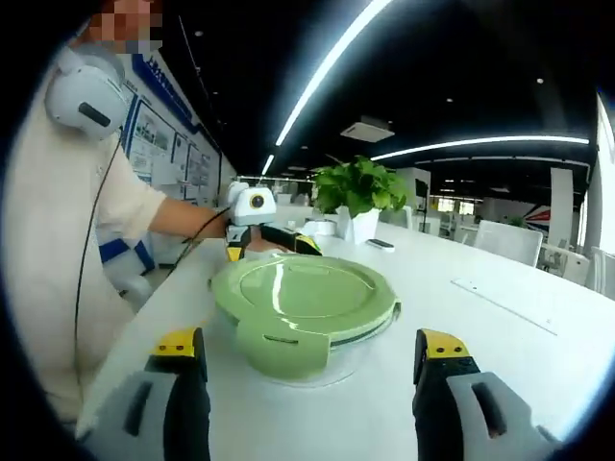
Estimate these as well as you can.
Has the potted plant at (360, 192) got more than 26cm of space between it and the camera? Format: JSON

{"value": true}

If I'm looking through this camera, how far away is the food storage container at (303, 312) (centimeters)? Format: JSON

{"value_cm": 13.5}

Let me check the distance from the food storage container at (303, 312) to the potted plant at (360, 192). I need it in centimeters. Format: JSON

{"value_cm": 57.9}

